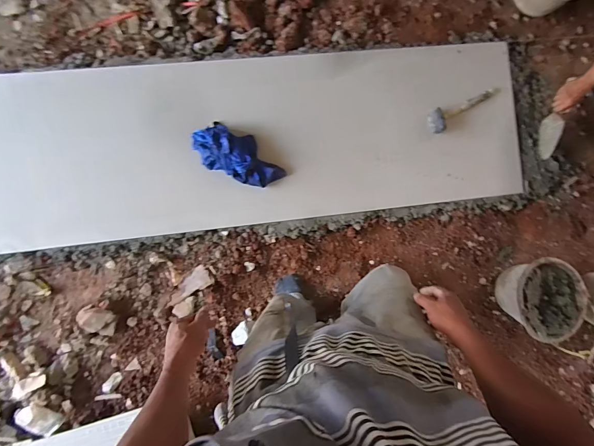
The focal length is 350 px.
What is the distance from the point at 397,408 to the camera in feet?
1.114

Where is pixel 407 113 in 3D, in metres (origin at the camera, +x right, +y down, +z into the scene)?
(0.403, -0.396, 1.246)

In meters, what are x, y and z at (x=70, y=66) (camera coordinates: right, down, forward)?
(-0.738, -0.515, 1.218)

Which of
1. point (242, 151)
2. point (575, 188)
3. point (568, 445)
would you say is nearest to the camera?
point (568, 445)

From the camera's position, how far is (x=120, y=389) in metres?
1.254

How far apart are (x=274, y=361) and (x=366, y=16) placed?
124.2 centimetres

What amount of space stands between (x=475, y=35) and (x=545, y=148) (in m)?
0.501

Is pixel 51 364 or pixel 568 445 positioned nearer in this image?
pixel 568 445

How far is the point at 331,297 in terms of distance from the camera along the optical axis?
4.285ft

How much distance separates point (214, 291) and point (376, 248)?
0.610 metres

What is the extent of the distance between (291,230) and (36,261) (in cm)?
82.9

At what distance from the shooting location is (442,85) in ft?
4.047

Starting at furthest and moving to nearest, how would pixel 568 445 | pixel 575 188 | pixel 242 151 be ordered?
pixel 575 188
pixel 242 151
pixel 568 445

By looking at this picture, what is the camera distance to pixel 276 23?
125.8 centimetres

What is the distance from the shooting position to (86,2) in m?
1.231

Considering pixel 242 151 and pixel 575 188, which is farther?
pixel 575 188

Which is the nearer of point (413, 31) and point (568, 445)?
point (568, 445)

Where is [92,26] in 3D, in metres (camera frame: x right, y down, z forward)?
(-0.678, -0.658, 1.236)

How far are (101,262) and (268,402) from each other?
1024 millimetres

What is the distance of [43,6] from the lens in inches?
48.05

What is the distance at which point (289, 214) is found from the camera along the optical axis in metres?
1.292

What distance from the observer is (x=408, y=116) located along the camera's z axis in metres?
1.245

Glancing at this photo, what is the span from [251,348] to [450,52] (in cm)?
123.0
